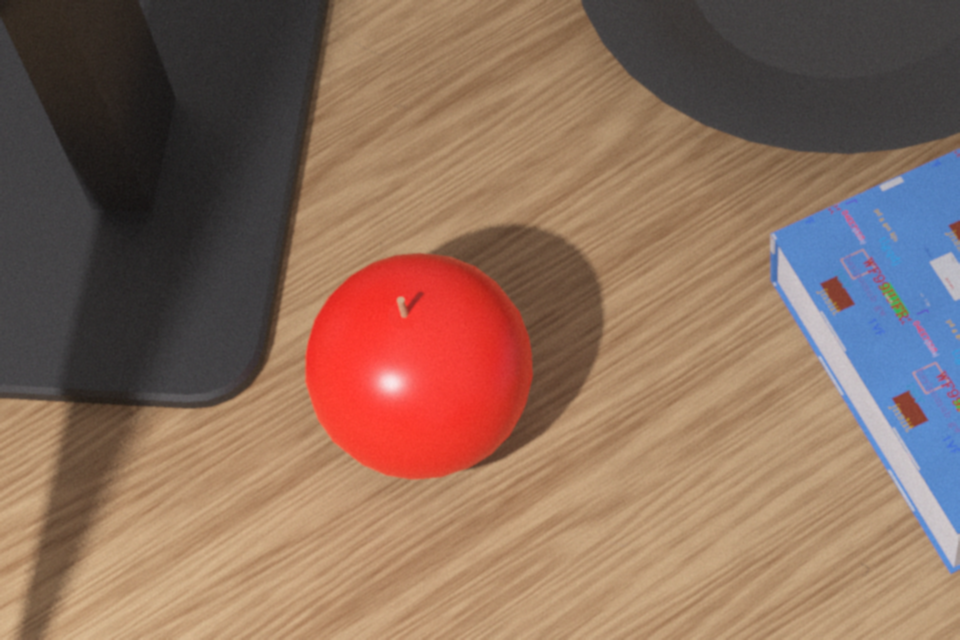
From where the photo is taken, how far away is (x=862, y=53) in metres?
0.941

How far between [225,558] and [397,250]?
14.3cm

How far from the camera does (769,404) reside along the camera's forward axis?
2.865 feet

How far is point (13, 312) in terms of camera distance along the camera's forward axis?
3.009 feet

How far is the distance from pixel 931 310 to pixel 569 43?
20.5 cm

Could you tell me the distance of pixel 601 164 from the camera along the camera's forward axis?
933 millimetres

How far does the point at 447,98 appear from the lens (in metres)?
0.957

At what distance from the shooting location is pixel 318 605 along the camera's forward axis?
2.799ft

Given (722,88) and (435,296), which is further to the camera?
(722,88)

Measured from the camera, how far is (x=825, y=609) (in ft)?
2.727

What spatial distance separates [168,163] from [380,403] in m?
0.181

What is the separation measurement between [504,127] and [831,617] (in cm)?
24.6

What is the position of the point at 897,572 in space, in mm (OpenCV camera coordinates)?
(149, 90, 835)

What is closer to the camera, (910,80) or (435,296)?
(435,296)

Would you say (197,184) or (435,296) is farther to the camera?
(197,184)

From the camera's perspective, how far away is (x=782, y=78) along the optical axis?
93.7 cm

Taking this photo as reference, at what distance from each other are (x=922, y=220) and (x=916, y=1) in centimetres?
12.8

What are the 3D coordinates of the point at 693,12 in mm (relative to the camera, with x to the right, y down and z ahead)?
(87, -126, 958)

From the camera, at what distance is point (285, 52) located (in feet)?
3.166

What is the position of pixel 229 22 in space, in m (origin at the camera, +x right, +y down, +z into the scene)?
(-0.104, -0.124, 0.976)

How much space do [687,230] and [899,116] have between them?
0.307 feet
